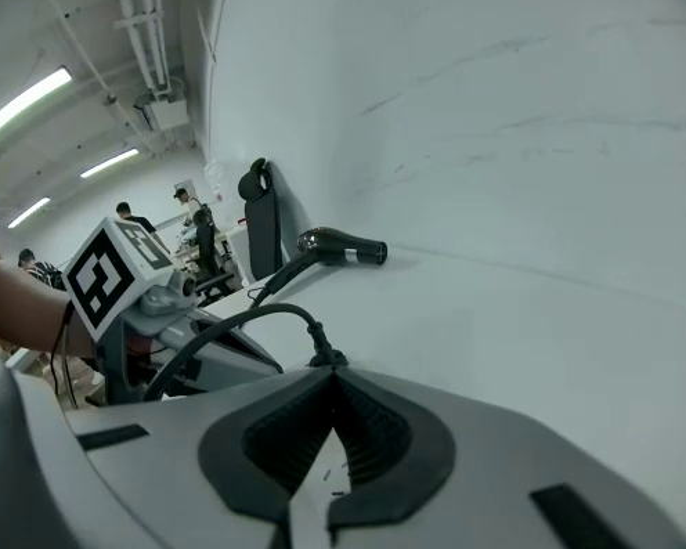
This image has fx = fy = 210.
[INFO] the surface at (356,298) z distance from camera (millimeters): 338
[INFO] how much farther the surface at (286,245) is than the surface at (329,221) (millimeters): 521
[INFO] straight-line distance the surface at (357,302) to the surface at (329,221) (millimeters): 435
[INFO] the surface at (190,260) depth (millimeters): 2271
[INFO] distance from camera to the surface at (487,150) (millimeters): 234
